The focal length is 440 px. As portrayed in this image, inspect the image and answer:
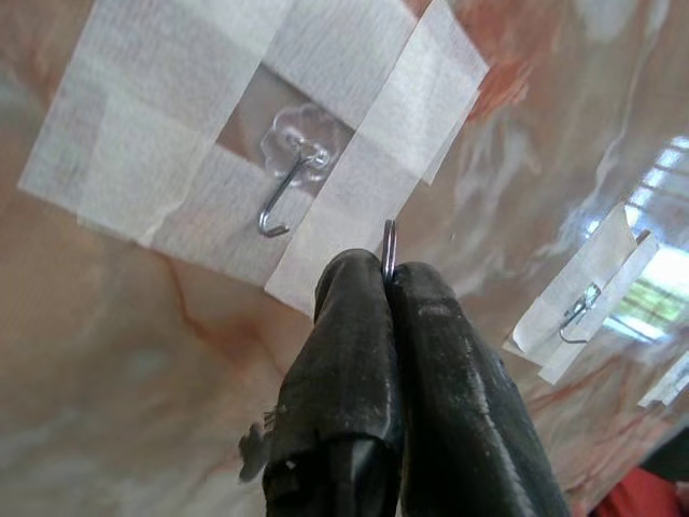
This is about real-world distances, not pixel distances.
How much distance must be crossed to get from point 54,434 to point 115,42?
4.43 inches

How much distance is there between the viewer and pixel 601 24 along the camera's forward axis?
0.494 ft

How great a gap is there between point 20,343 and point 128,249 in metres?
0.037

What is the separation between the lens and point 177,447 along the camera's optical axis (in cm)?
15.5

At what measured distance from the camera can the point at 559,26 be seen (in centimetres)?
14.4

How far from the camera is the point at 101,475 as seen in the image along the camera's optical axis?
0.145 meters

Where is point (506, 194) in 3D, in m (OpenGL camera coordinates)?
(0.065, 0.024, -0.174)

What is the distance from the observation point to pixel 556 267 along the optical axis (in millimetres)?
212

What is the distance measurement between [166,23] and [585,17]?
0.134 metres

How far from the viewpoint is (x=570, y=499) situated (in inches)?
19.95

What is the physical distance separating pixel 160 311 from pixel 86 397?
35mm

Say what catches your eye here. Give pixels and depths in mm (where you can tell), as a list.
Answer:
- thin metal key ring [387, 238]
- hook [278, 193]: 127 mm

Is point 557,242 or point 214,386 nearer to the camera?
point 214,386

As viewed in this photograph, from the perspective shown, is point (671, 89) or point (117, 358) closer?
point (117, 358)

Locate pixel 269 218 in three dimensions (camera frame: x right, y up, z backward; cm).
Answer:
(-2.2, 1.0, -12.9)

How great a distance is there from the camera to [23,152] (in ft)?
0.309

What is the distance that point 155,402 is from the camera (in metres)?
0.142

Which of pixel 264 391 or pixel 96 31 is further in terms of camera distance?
pixel 264 391
